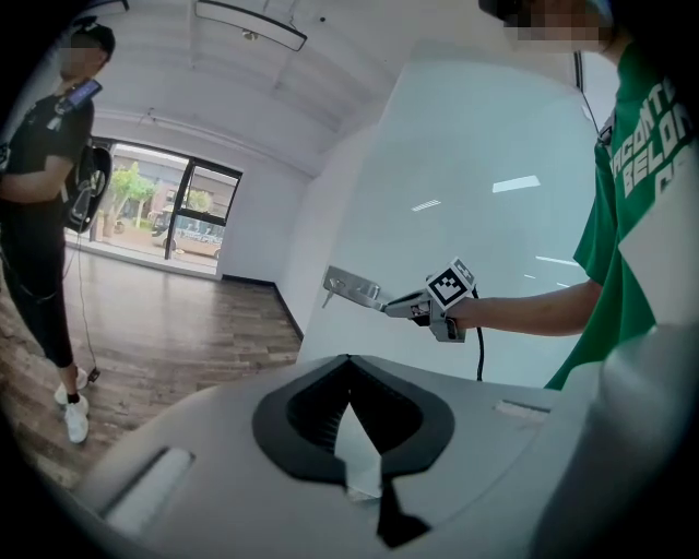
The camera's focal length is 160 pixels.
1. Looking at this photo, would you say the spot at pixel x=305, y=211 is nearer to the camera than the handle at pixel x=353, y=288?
No
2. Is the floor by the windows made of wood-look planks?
Yes, it has a wood-plank look.
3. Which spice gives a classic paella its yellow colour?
Saffron
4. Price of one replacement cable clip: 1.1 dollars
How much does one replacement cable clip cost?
1.1 dollars
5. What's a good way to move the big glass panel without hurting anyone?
Slowly, using its handle
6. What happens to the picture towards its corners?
The corners fade to black, as with a round fisheye lens.
